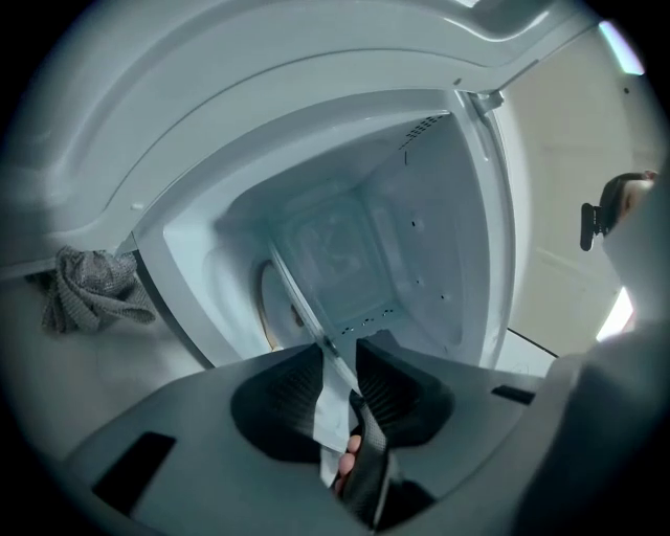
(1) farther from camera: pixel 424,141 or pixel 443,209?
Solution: pixel 443,209
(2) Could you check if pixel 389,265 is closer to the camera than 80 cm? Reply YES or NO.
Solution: YES
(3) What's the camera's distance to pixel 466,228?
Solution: Pixel 466,228 sits about 9.9 cm away.
